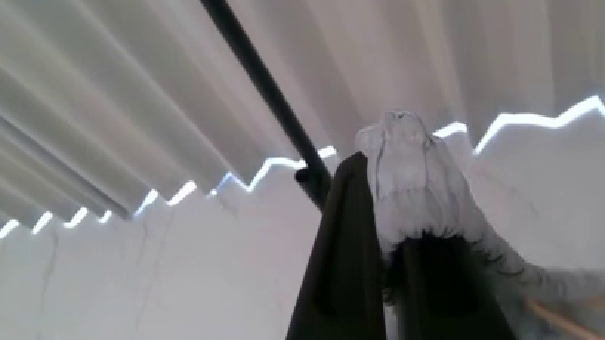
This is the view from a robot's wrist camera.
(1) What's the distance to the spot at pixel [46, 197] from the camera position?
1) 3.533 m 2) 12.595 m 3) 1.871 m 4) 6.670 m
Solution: 3
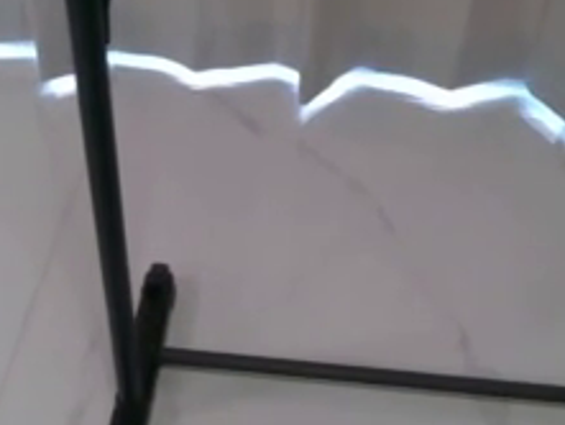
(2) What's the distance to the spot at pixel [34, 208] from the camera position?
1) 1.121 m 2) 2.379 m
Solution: 1
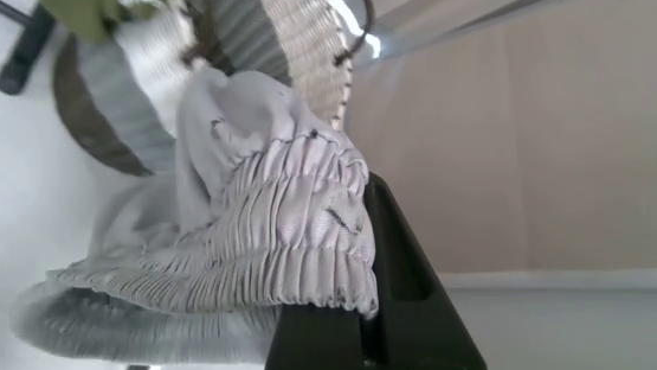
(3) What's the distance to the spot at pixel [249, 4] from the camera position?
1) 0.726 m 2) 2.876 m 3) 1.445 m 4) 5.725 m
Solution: 1
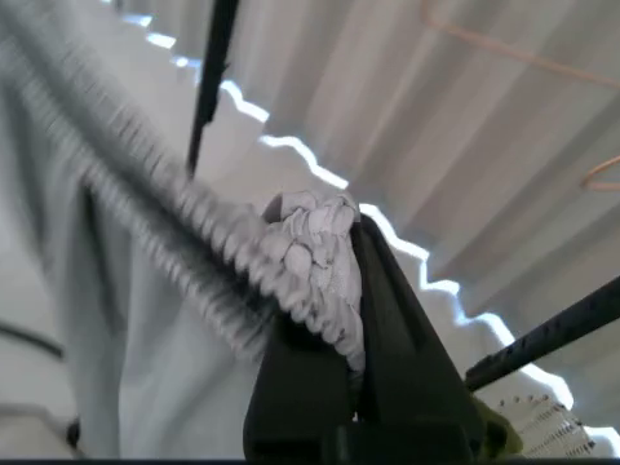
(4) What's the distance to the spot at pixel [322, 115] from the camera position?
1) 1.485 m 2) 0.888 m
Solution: 1
